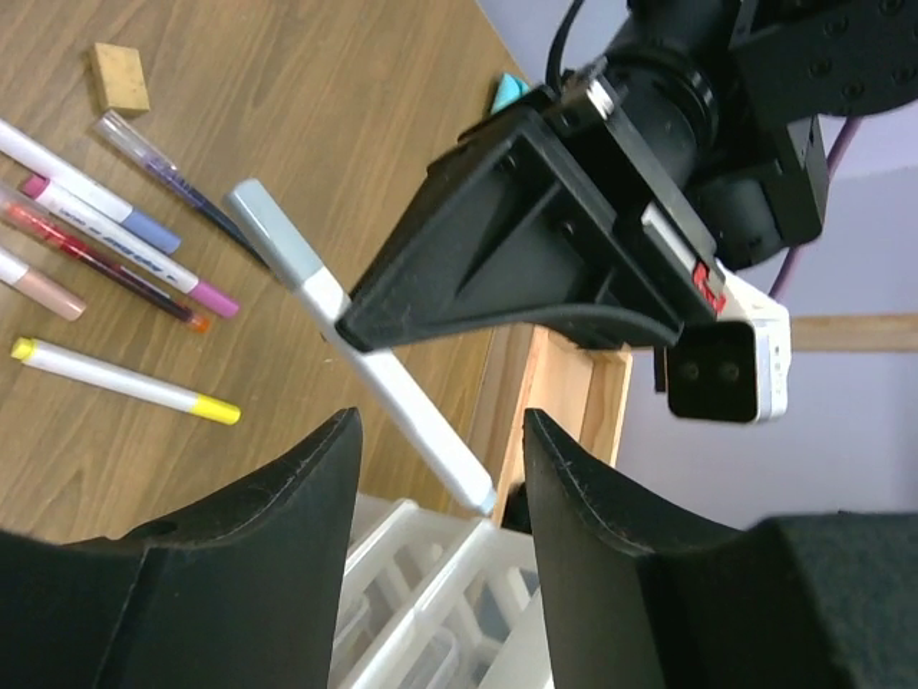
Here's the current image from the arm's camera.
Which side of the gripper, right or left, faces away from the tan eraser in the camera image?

Right.

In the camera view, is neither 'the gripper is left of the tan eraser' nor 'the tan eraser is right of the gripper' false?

No.

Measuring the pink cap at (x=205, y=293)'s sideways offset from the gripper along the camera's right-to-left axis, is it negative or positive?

Positive.

